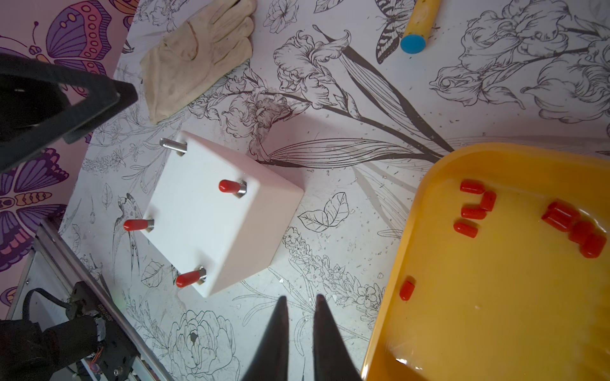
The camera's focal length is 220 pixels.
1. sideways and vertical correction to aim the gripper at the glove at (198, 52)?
6.8 inches left, 4.5 inches up
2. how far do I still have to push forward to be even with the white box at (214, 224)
3.5 inches
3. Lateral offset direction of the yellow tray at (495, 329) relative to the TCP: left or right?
right
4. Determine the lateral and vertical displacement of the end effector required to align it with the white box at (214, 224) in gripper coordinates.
2.9 inches left, 0.9 inches down
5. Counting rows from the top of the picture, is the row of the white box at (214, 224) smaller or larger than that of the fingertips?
smaller
